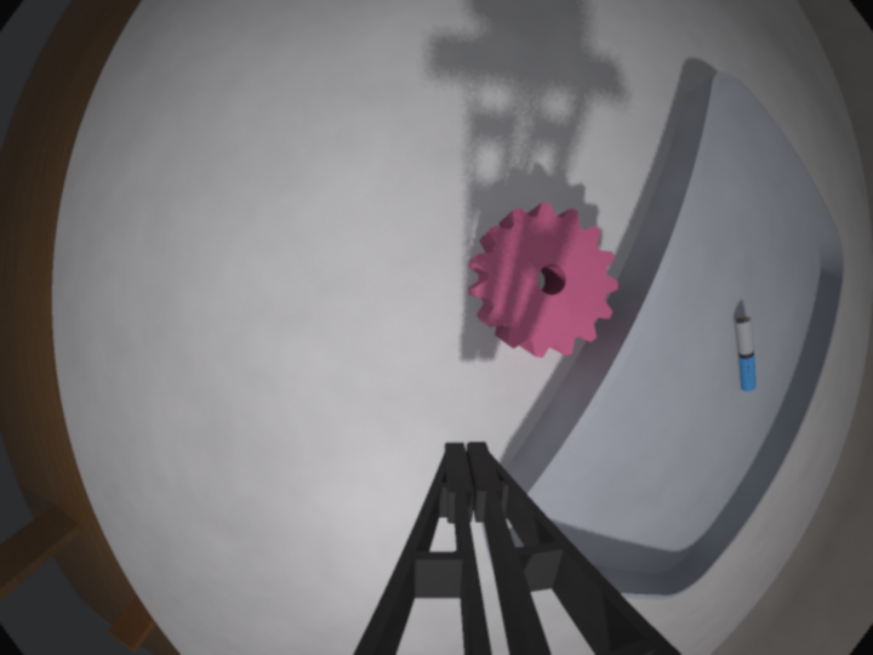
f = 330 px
Question: Robot self-check: advance 0.01 m in gripper direction; still short of the battery?
A: Yes
B: No
Answer: A: Yes

Question: Looking at this photo, what's the depth of the tray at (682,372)?
A: 0.076 m
B: 0.133 m
Answer: B: 0.133 m

Question: Figure out the distance from the fingertips to the gear.
A: 0.040 m
B: 0.147 m
C: 0.062 m
D: 0.095 m
Answer: C: 0.062 m

Question: How much more forward travel do the fingers need to be level with point (171,325)?
A: 0.151 m
B: 0.027 m
C: 0.085 m
D: 0.048 m
Answer: B: 0.027 m

